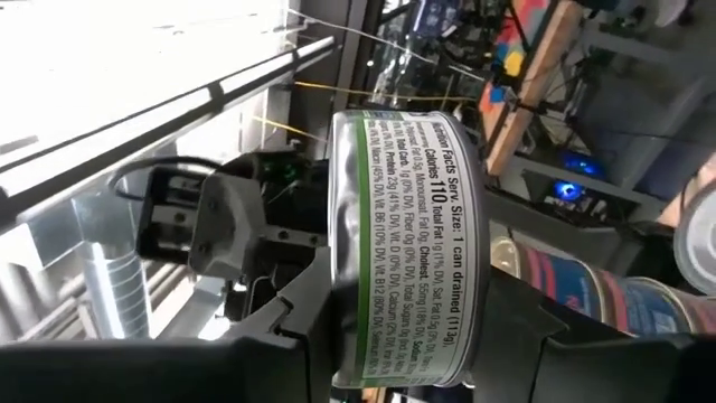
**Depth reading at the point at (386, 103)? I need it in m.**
4.55

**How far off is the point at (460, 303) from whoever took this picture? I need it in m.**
0.08

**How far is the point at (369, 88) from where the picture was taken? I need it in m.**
4.53

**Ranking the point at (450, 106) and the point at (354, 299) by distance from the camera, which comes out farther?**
point at (450, 106)

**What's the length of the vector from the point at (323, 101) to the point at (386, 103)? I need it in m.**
0.84

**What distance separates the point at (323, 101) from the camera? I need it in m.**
4.75

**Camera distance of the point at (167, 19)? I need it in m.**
2.66

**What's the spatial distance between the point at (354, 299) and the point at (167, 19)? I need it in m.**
3.27

